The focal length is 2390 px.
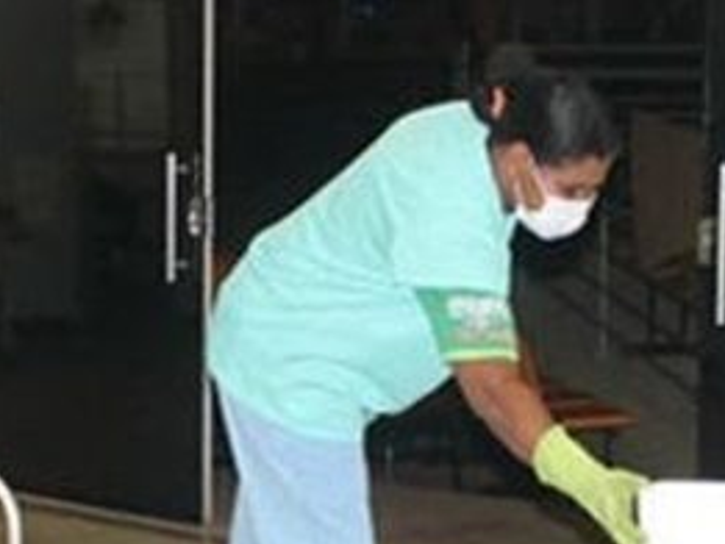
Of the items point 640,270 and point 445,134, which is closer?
point 445,134

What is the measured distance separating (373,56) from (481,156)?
399cm

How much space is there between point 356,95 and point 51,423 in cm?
139

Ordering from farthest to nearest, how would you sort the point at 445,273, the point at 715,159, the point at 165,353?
1. the point at 165,353
2. the point at 715,159
3. the point at 445,273

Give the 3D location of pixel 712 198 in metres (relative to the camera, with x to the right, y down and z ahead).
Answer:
(0.79, -0.17, 5.41)

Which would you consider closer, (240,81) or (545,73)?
(545,73)

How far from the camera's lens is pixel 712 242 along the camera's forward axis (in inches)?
213

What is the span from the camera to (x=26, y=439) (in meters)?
7.53

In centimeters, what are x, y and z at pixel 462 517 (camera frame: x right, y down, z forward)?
(31, 76, 741)

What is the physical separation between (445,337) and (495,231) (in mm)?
173

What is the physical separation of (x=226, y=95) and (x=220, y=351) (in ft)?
11.1

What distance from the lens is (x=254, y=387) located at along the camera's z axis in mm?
3695

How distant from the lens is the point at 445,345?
3316 mm

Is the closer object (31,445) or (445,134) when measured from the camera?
(445,134)

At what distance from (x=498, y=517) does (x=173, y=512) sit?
105cm

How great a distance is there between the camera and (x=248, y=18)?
24.2ft

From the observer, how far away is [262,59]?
7472 millimetres

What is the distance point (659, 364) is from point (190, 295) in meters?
2.06

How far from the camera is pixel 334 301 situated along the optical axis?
143 inches

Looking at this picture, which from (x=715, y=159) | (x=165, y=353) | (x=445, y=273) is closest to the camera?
(x=445, y=273)

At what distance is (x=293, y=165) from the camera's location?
7746 mm

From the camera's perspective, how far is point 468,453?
8.13 metres

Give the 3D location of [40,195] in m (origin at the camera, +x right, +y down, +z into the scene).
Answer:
(-1.00, -0.24, 7.46)
